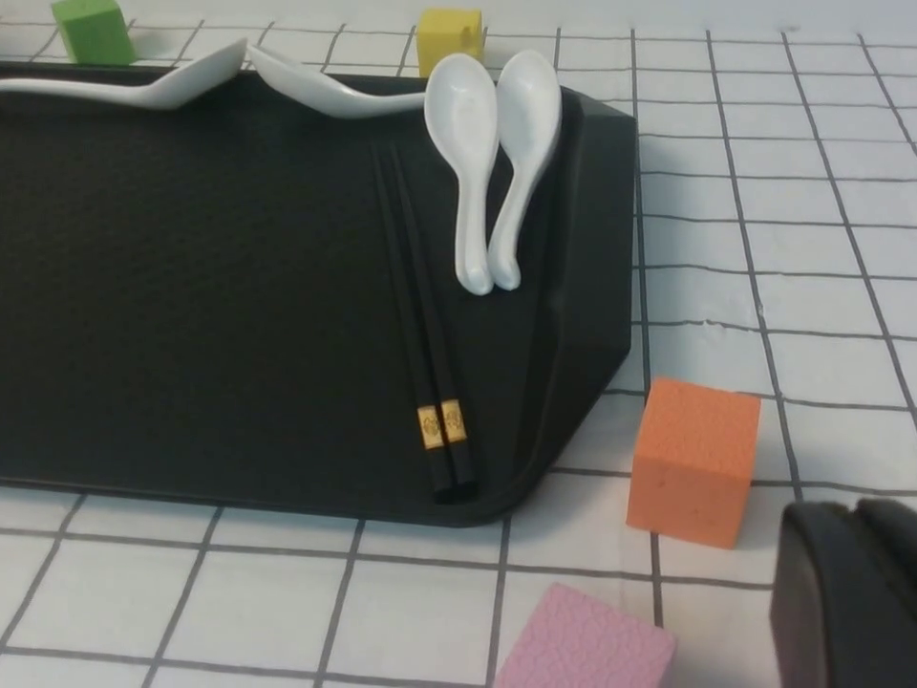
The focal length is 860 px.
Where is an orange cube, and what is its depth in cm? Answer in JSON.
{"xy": [693, 462], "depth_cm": 26.3}
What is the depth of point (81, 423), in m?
0.318
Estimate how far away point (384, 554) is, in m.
0.281
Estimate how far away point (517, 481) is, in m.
0.284
